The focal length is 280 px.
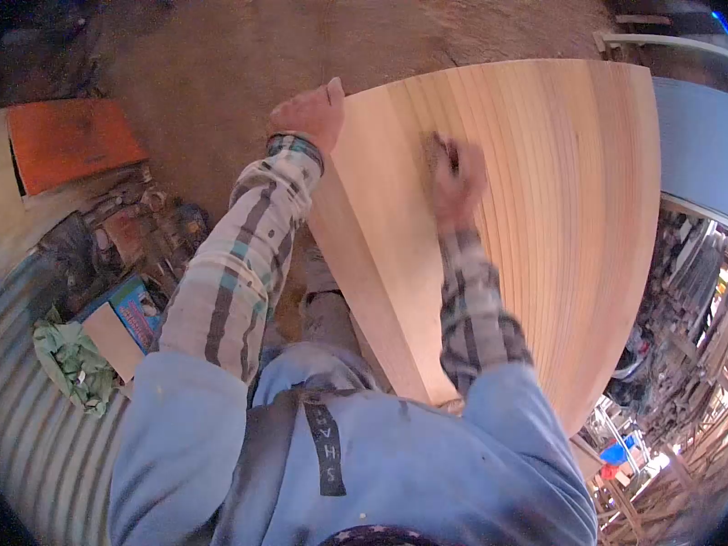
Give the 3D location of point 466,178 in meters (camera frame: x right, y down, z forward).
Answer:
(0.137, -0.125, 0.341)

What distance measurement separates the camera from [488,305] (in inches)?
13.40

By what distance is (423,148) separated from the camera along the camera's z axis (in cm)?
36.8

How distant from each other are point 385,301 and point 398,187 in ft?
0.649

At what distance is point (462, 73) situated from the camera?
32.1 centimetres

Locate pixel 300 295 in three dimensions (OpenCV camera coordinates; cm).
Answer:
(-19.4, 7.0, 84.6)

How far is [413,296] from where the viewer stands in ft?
1.615

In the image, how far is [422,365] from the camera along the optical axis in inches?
22.93

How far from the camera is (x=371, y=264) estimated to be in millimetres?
445

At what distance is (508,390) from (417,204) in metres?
0.291

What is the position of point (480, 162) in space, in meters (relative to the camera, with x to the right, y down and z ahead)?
(0.159, -0.150, 0.337)

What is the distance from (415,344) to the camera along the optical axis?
549 millimetres

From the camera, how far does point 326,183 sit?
14.60 inches

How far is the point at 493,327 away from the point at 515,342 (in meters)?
0.042

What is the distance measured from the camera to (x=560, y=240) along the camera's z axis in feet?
1.614
